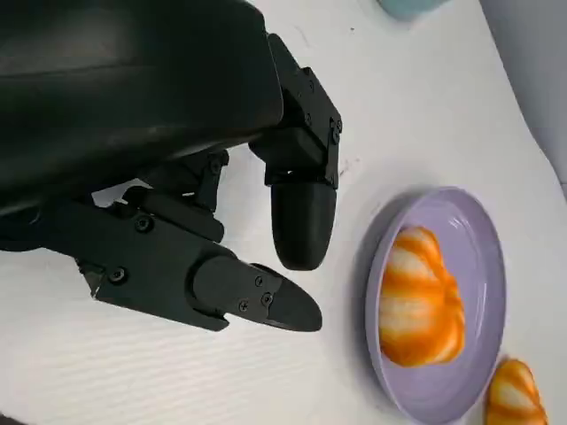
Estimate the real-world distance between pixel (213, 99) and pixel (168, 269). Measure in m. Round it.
0.04 m

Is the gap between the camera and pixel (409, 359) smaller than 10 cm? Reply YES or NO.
NO

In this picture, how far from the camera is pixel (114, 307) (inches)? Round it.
7 in

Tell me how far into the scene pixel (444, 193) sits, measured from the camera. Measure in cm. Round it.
30 cm

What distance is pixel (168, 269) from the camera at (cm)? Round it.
9 cm

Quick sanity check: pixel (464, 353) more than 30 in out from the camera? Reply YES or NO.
NO

